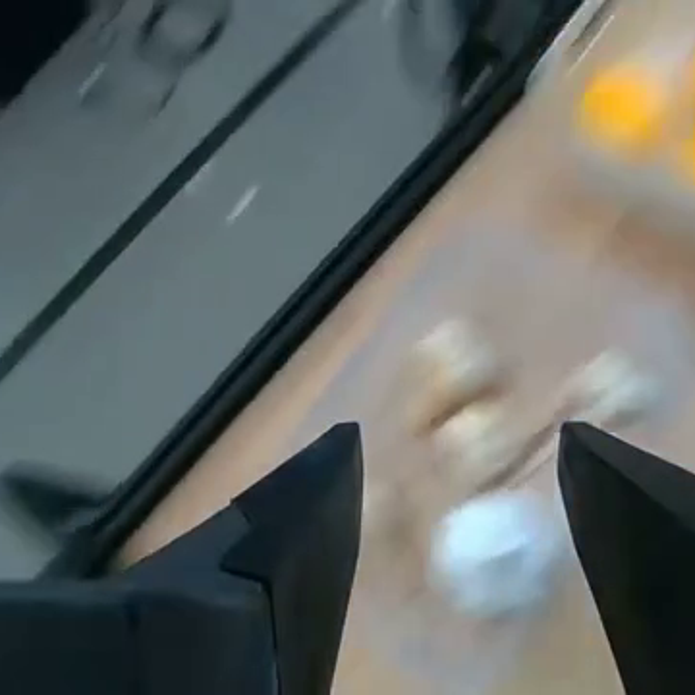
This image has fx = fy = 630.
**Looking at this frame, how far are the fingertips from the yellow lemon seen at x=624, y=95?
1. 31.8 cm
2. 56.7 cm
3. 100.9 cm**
1. 31.8 cm

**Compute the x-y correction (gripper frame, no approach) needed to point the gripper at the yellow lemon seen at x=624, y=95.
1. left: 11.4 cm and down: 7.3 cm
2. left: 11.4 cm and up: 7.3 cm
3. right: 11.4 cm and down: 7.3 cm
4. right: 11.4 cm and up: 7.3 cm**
4. right: 11.4 cm and up: 7.3 cm

